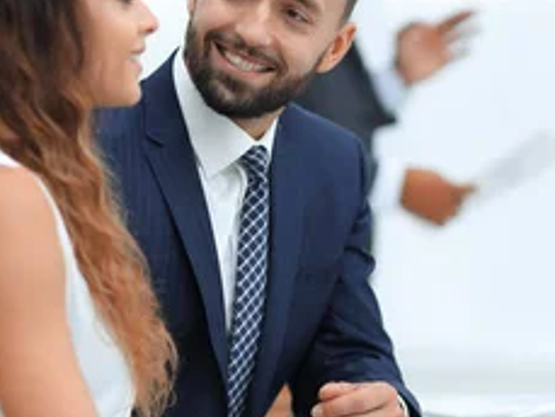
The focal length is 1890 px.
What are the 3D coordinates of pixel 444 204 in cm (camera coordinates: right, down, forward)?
(35, -1, 392)

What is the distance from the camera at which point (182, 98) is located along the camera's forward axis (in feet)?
7.42

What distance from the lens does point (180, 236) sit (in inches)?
85.0

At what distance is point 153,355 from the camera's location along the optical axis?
1913 millimetres

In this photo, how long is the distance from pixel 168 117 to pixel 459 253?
9.71 feet

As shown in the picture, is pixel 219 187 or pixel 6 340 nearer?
pixel 6 340

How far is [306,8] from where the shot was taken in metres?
2.25

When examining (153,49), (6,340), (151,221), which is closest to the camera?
(6,340)

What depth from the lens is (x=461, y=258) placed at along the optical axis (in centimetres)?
513

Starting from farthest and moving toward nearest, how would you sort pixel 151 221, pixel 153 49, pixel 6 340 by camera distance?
pixel 153 49
pixel 151 221
pixel 6 340

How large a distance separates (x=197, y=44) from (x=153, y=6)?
284 cm

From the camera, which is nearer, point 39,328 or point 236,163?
point 39,328

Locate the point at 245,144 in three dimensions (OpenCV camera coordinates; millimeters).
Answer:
(-37, -76, 2252)

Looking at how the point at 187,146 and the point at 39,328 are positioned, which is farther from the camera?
the point at 187,146

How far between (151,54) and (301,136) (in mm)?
2753

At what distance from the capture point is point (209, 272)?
2.15 m

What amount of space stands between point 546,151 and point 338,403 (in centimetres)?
310

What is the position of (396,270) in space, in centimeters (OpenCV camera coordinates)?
(32, 17, 511)

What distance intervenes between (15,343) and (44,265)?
0.07 metres

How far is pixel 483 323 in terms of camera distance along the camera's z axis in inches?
202

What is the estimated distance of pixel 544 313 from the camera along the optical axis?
16.9 ft

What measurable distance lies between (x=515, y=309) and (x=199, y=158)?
301 centimetres

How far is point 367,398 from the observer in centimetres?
213
